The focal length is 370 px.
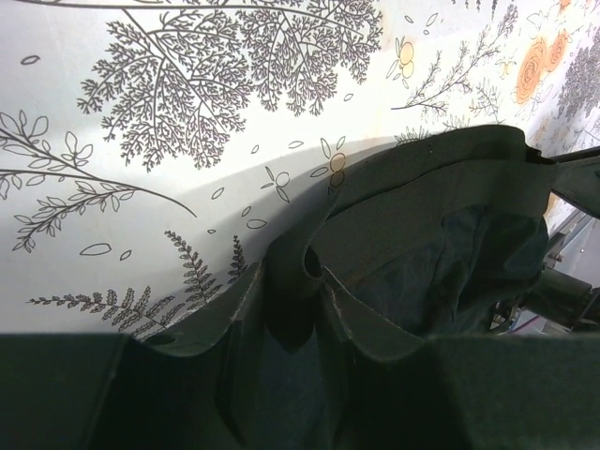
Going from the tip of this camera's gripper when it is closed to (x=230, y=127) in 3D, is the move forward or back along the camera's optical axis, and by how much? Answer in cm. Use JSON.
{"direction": "back", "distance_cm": 2.3}

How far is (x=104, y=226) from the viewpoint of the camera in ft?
0.366

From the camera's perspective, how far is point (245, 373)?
93 millimetres

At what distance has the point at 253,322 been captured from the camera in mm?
109

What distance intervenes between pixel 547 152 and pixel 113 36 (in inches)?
15.24

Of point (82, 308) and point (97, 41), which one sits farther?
point (82, 308)

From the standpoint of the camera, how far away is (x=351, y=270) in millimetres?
197

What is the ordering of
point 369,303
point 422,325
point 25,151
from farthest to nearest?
1. point 422,325
2. point 369,303
3. point 25,151

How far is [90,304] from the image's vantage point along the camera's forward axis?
118 millimetres

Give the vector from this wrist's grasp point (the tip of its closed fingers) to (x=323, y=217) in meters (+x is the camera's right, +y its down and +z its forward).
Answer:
(0.015, -0.023, 0.013)

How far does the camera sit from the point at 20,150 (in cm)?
9.1

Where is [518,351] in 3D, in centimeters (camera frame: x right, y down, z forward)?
(2.1, 1.1, 3.3)

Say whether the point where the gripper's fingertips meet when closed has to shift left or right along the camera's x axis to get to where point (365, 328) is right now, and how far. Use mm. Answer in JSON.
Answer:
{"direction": "right", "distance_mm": 18}

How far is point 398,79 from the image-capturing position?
0.173 metres

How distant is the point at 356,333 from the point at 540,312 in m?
0.485

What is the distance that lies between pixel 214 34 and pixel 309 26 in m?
0.039

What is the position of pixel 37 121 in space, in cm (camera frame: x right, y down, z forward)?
(-6.4, -2.7, 9.1)

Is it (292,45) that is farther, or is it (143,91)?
(292,45)

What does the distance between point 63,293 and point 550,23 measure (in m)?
0.331

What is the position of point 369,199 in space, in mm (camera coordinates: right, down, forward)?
(39, -15, 187)

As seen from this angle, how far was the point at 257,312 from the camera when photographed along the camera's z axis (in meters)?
0.121

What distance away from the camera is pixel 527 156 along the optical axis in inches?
10.21

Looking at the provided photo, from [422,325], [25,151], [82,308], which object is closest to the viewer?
[25,151]

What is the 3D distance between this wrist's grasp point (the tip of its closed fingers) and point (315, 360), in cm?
7.8

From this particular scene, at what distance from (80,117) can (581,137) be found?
0.494m

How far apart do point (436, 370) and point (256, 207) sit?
11.8 cm

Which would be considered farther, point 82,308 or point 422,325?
point 422,325
